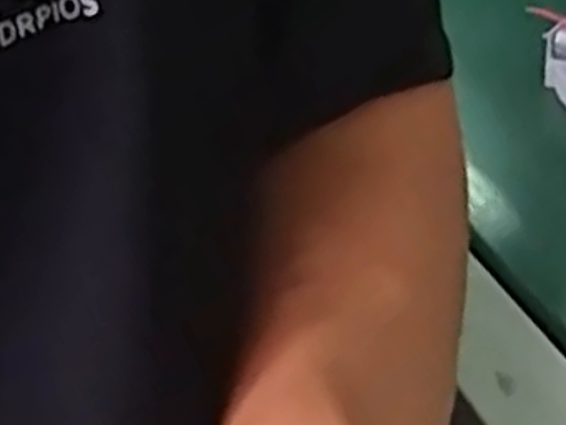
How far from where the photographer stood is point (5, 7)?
0.204 metres

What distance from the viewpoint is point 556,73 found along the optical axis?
52.5cm

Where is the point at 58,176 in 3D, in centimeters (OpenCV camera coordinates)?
(-4.3, -0.7, 22.3)

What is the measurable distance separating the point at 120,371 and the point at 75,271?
0.100 ft

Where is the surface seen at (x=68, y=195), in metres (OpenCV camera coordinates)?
(-0.041, -0.003, 0.225)

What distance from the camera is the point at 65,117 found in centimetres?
22.0

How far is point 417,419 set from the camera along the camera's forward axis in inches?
11.00

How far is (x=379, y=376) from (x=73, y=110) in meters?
0.108

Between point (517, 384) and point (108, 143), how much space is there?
0.177 metres

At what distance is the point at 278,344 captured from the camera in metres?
0.273

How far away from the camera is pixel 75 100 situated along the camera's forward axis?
0.219 meters

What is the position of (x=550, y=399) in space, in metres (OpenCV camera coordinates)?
(0.085, 0.060, 0.341)

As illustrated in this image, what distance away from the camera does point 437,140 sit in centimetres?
34.1

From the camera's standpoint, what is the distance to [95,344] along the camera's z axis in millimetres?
244

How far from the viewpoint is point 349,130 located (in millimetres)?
308
